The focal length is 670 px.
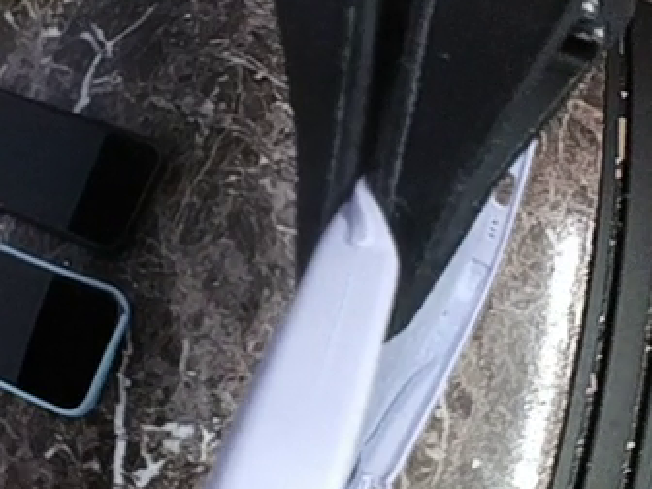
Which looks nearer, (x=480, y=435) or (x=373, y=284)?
(x=373, y=284)

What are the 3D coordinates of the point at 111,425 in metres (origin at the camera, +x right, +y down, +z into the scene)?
(-0.112, 0.099, 0.336)

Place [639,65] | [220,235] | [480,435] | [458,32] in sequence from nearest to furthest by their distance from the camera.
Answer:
[458,32] → [480,435] → [220,235] → [639,65]

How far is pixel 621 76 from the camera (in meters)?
0.409

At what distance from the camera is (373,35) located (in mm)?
90

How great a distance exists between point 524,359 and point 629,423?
2.80 inches

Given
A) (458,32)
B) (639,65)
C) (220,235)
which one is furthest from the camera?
(639,65)

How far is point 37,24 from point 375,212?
42.3cm

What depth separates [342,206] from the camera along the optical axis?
9.9 centimetres

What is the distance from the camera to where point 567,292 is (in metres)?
0.357

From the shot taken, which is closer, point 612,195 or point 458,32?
point 458,32

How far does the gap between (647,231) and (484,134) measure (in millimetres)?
329

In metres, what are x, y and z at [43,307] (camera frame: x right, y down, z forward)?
(-0.156, 0.038, 0.347)

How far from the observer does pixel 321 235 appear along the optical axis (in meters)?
0.103

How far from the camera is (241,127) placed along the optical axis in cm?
39.5

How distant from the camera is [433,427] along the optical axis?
335 millimetres

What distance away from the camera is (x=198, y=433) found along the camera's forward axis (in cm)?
33.6

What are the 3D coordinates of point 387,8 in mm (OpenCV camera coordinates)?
(9, -33, 89)

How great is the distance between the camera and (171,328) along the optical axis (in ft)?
1.163

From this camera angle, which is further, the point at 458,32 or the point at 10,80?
the point at 10,80

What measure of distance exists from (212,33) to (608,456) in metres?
0.353

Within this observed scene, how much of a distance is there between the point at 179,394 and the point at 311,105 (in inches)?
10.87

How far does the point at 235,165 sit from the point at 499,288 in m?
0.167
